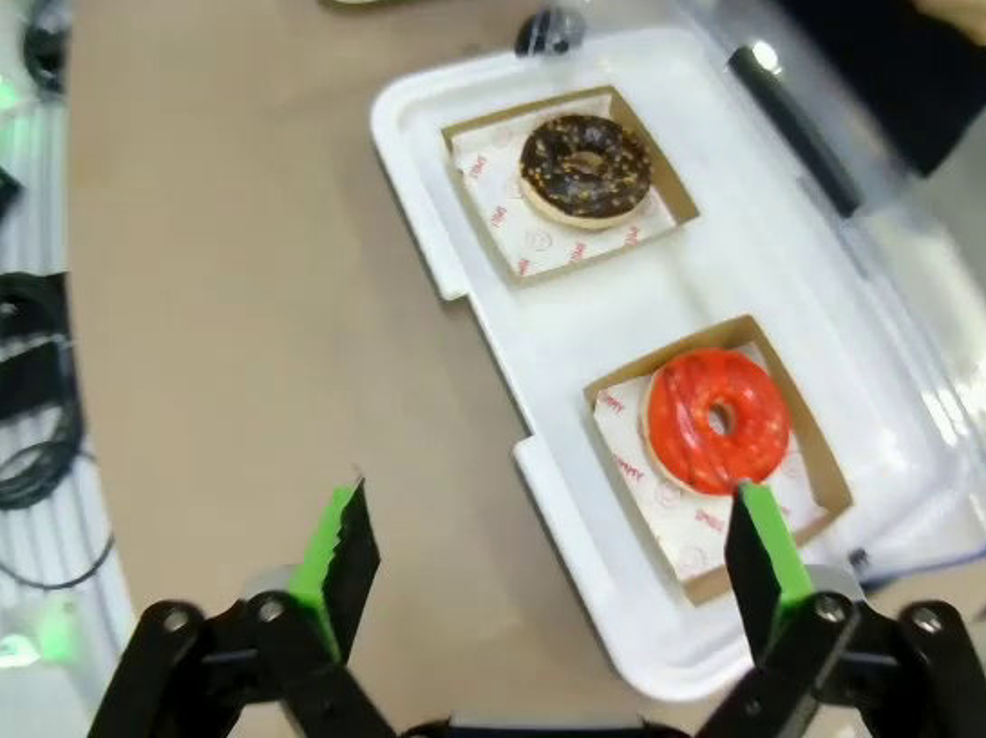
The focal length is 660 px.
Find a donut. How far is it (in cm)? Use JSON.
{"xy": [713, 407], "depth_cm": 39.5}
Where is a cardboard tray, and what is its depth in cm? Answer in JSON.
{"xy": [739, 331], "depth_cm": 41.6}
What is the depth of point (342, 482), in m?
0.372
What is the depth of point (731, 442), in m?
0.379
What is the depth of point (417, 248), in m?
0.440
